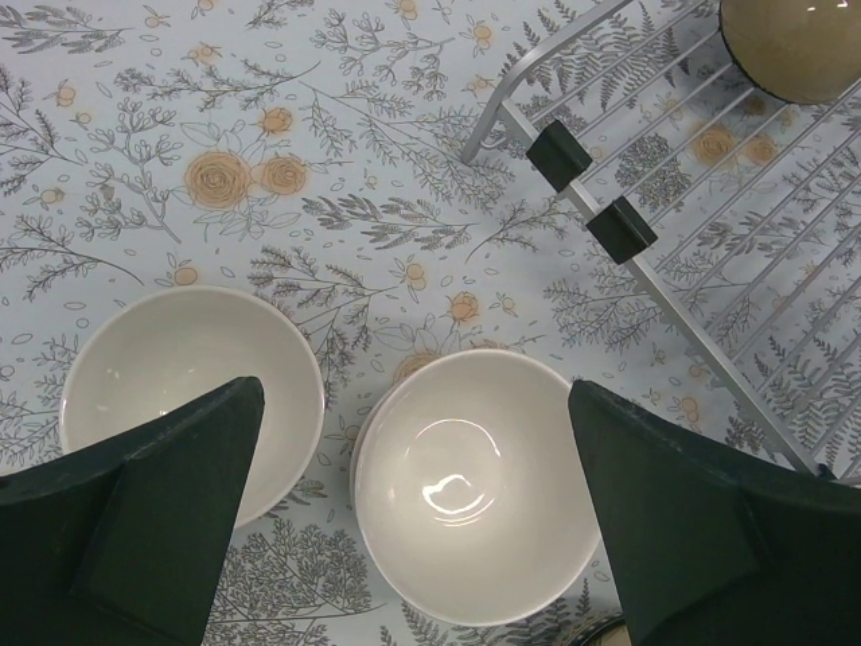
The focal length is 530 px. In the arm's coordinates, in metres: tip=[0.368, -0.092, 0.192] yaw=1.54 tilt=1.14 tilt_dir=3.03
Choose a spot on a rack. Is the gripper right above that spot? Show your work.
Rack: at (751, 209)
Spot straight below the gripper: (383, 416)
Offset right in the image ≈ 0.281 m
Offset up in the image ≈ 0.167 m
Image right, in the arm's axes = (cos(yaw), sin(yaw)) = (cos(1.54), sin(1.54)) = (0.031, 1.000)
Image up, in the arm's axes = (-sin(yaw), cos(yaw)) = (-1.000, 0.031)
Move = offset right * image right + offset up * image up = 0.281 * (0.031, 1.000) + 0.167 * (-1.000, 0.031) = (-0.158, 0.286) m
Target = tip + move = (0.368, -0.092) + (-0.158, 0.286) = (0.210, 0.194) m
Distance to move = sqrt((-0.158)^2 + 0.286^2) = 0.327 m
Lined up (within 0.02 m)? 0.327 >= 0.02, so no
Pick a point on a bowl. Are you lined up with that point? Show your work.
Bowl: at (183, 339)
Spot straight below the gripper: (383, 416)
Offset right in the image ≈ -0.105 m
Offset up in the image ≈ 0.048 m
Image right, in the arm's axes = (cos(yaw), sin(yaw)) = (cos(1.54), sin(1.54)) = (0.031, 1.000)
Image up, in the arm's axes = (-sin(yaw), cos(yaw)) = (-1.000, 0.031)
Move = offset right * image right + offset up * image up = -0.105 * (0.031, 1.000) + 0.048 * (-1.000, 0.031) = (-0.051, -0.104) m
Target = tip + move = (0.368, -0.092) + (-0.051, -0.104) = (0.317, -0.196) m
Distance to move = sqrt((-0.051)^2 + (-0.104)^2) = 0.116 m
Lined up (within 0.02 m)? 0.116 >= 0.02, so no
